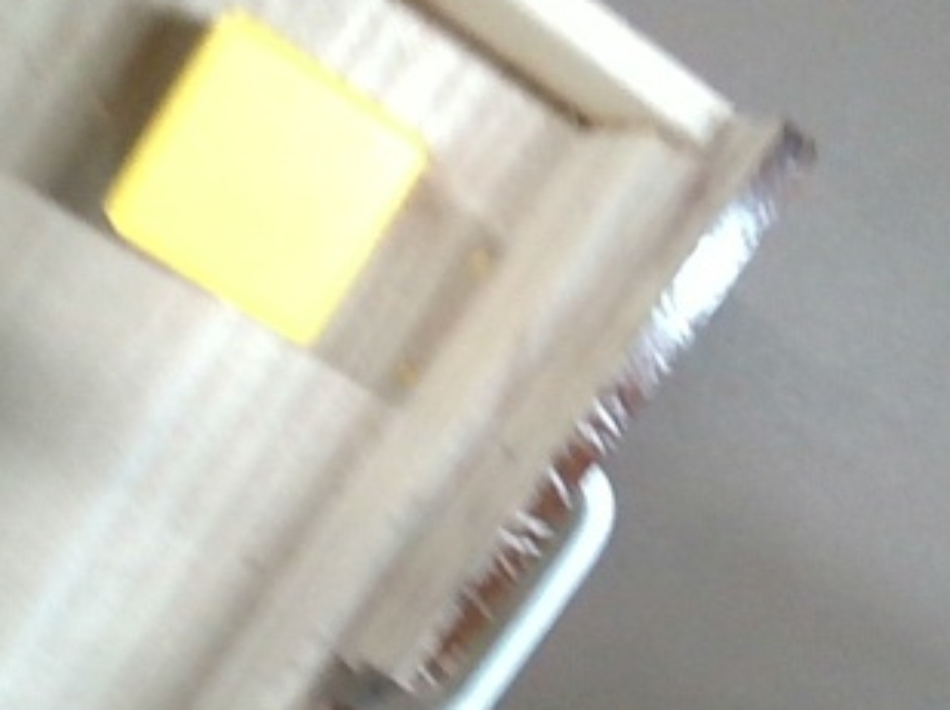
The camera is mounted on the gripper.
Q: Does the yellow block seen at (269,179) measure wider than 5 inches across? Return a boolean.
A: False
